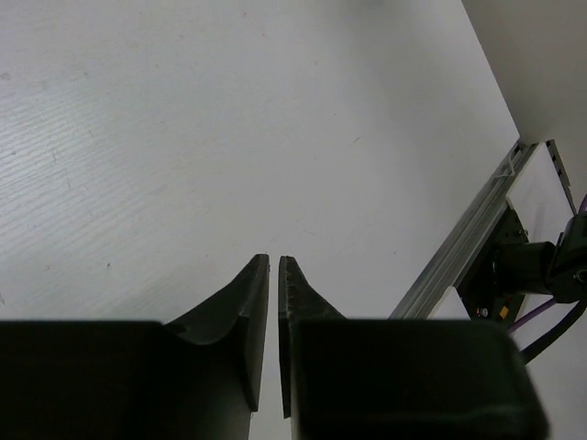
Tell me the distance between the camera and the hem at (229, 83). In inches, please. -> no hem in this image
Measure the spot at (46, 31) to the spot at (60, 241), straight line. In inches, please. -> 4.9 inches
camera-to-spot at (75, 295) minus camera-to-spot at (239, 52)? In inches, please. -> -3.4 inches
